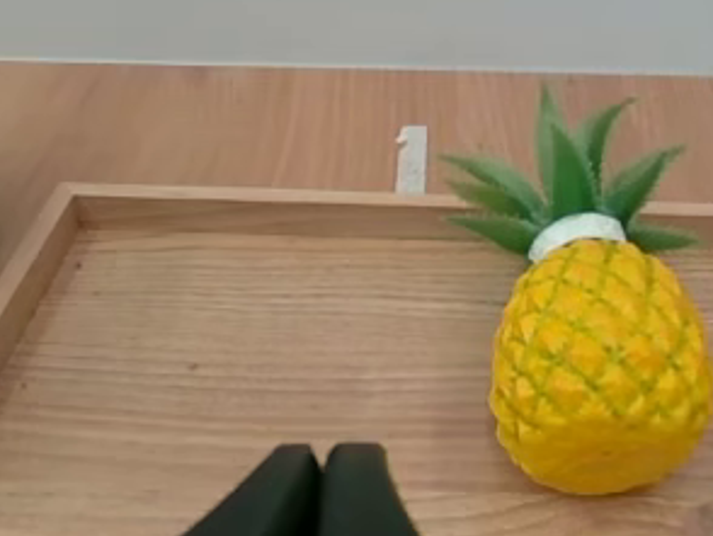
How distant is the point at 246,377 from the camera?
0.970 ft

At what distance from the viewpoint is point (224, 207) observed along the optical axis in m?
0.348

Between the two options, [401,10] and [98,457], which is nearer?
[98,457]

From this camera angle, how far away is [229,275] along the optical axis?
0.335m

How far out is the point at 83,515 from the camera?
0.845 feet

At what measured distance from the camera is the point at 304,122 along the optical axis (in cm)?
43.8

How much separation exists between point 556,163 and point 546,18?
8.16 inches

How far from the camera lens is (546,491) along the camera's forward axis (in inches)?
10.13

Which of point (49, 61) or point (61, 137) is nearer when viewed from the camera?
point (61, 137)

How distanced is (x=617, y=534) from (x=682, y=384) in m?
0.050

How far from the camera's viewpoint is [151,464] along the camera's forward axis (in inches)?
10.63

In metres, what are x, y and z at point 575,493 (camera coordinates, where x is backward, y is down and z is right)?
(-0.245, 0.059, 0.058)

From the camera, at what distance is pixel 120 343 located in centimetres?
31.0

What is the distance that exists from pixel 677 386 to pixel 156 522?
5.46 inches

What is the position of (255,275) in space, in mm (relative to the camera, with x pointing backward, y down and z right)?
(-335, 2, -35)

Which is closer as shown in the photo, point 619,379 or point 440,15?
point 619,379

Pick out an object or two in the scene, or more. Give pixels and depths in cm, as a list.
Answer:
- pineapple (602, 369): 22.0 cm
